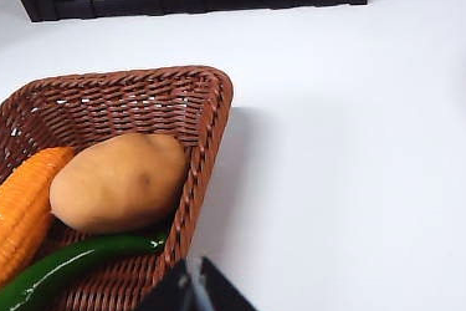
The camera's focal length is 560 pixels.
Q1. In a top-to-bottom list of what's in the photo, would the orange corn be placed after the tan potato?
A1. yes

Q2. Tallying items from right to left across the image, does the orange corn get tallied before the tan potato?
A2. no

Q3. Would the orange corn survive a crop that discards the right half of the image?
A3. yes

